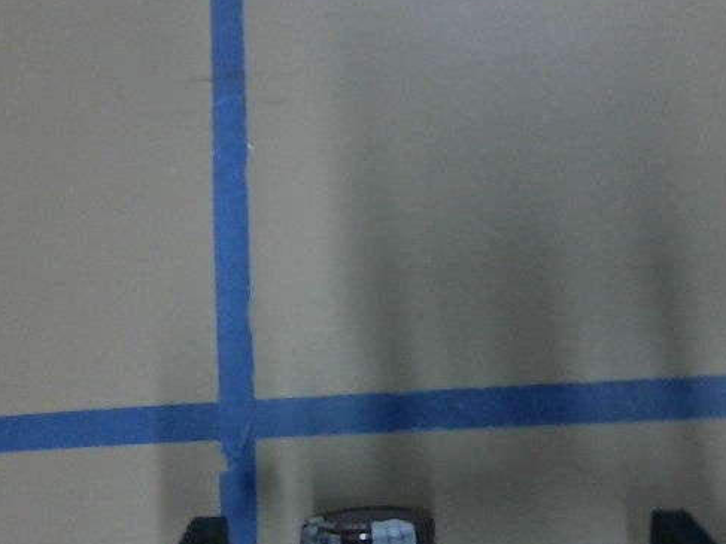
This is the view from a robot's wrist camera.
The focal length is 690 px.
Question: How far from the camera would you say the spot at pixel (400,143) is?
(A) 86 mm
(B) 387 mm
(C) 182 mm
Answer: C

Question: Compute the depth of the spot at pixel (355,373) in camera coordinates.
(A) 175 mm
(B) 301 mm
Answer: A

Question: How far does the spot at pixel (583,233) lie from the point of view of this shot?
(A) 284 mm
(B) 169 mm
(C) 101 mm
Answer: B

